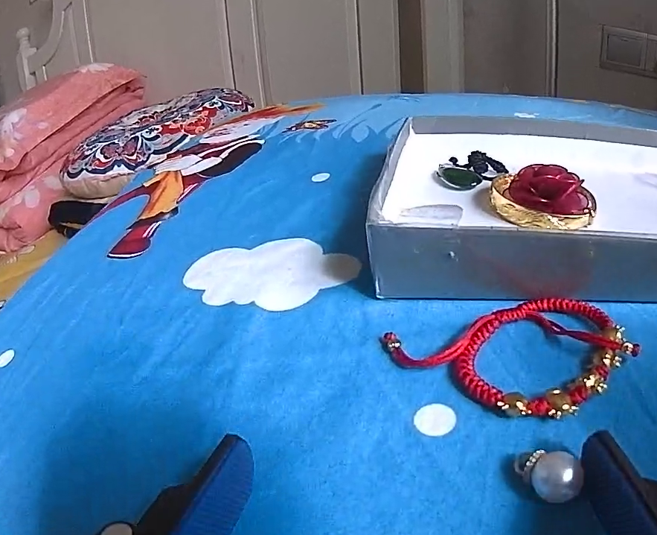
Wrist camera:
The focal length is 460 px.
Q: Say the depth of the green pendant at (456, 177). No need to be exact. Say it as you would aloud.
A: twenty-six centimetres
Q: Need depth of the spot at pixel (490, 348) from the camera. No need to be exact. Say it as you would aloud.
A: fifteen centimetres
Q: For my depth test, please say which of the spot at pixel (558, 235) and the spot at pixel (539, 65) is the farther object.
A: the spot at pixel (539, 65)
